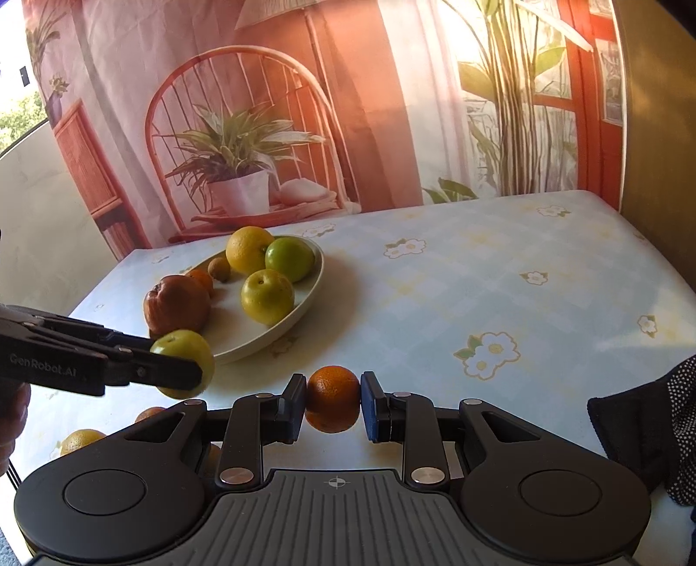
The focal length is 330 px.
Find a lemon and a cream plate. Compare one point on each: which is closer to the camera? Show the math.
Lemon: pixel (245, 252), depth ≈ 32.6 cm
Cream plate: pixel (228, 338), depth ≈ 28.5 cm
Compare the depths: 28.5 < 32.6
Closer to the camera: cream plate
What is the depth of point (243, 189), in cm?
57.0
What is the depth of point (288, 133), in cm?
48.1
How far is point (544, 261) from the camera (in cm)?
25.4
